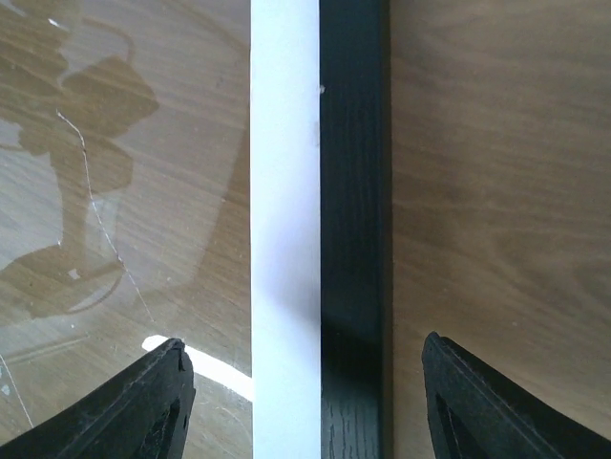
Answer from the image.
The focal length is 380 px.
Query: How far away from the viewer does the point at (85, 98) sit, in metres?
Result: 0.176
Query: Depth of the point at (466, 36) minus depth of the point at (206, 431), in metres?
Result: -0.029
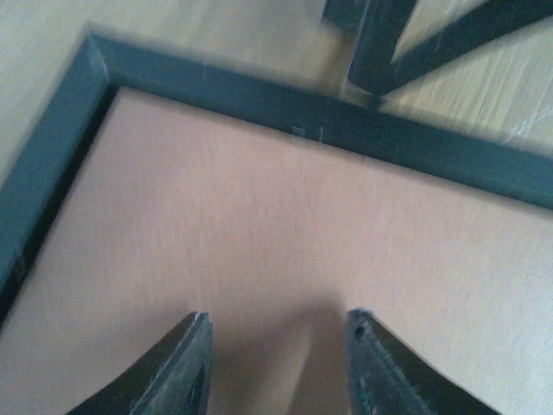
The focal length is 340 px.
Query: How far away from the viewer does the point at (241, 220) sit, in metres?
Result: 0.110
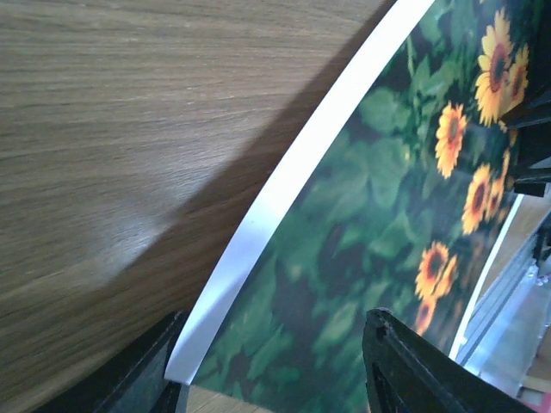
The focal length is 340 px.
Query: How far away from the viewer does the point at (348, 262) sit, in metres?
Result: 0.149
